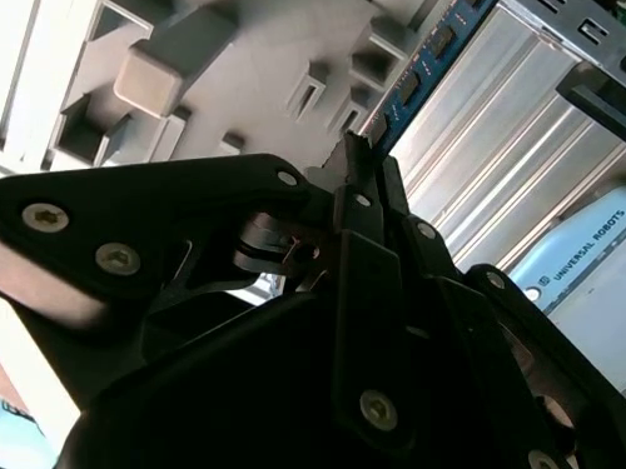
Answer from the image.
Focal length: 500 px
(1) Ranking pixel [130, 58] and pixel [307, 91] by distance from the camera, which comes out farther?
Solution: Pixel [307, 91]
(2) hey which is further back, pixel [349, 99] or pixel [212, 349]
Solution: Pixel [349, 99]
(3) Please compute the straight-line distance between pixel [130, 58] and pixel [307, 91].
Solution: 15.3 cm
